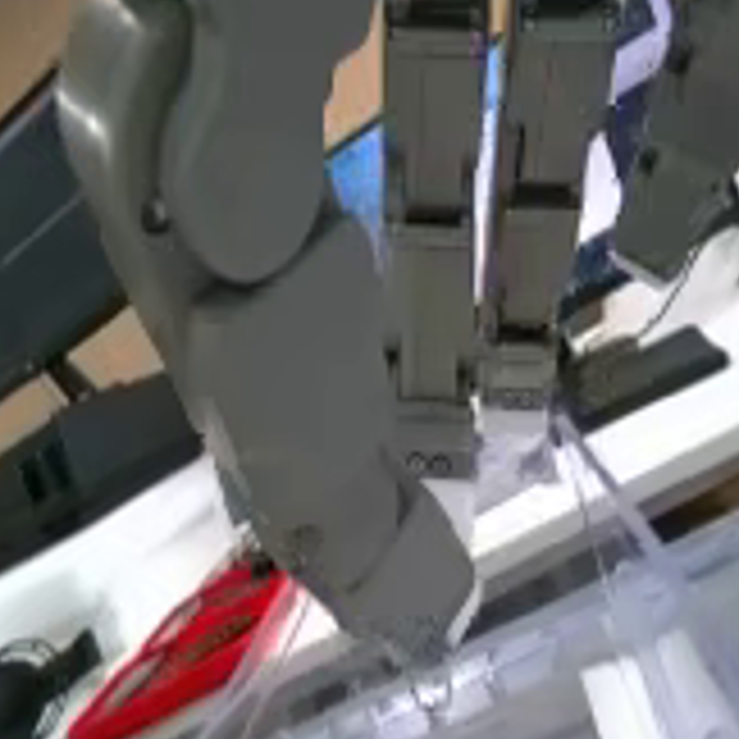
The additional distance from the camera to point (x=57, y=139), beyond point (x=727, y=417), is 53.8 cm.
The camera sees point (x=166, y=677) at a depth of 59.0 cm.
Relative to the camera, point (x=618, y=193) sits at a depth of 82.8 cm.
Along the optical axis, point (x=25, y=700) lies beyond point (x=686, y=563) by 46.8 cm.
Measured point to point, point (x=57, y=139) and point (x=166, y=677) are 74.6 cm apart.
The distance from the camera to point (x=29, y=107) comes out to 106.7 cm.
